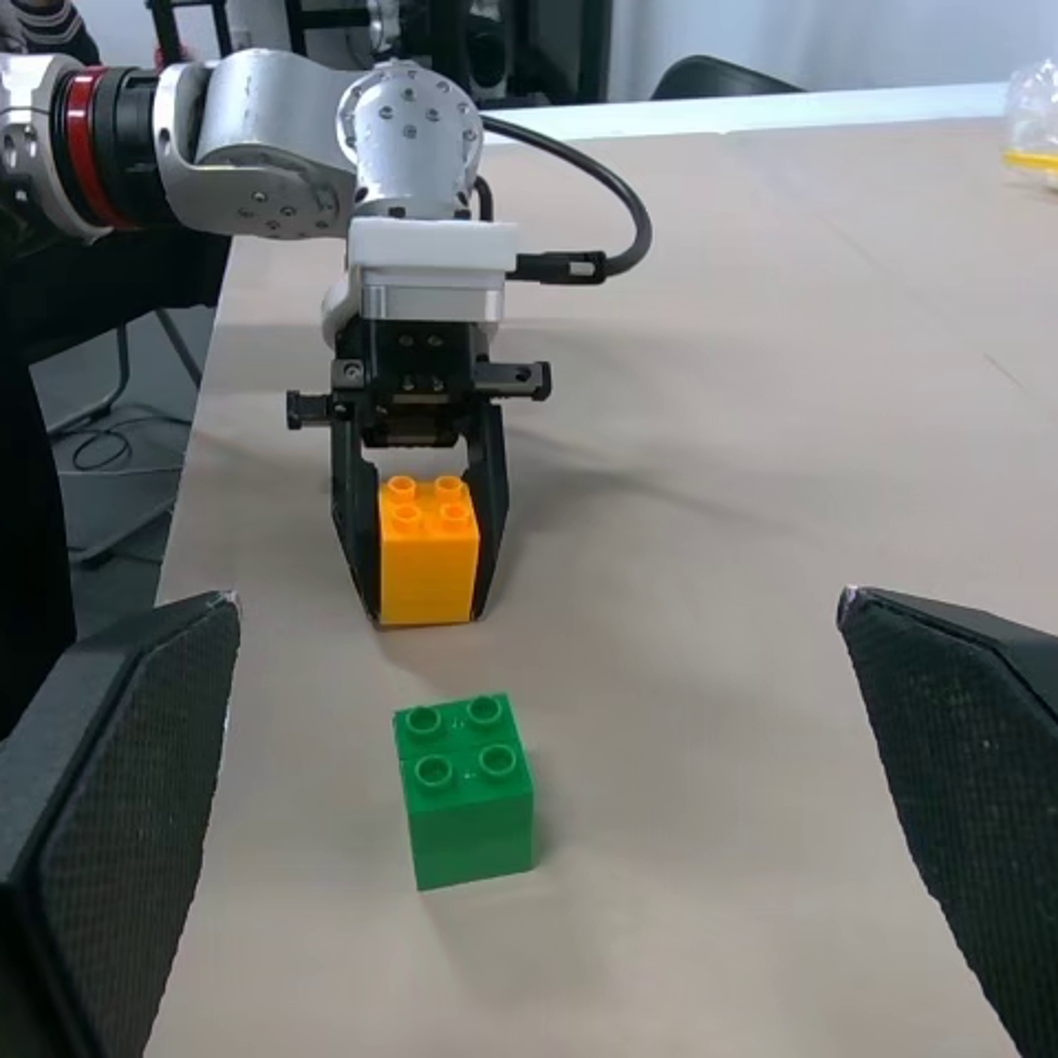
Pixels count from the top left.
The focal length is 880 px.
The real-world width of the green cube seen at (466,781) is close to 29 millimeters.
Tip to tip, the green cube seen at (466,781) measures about 43 millimeters.
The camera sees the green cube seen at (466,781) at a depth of 201 millimeters.
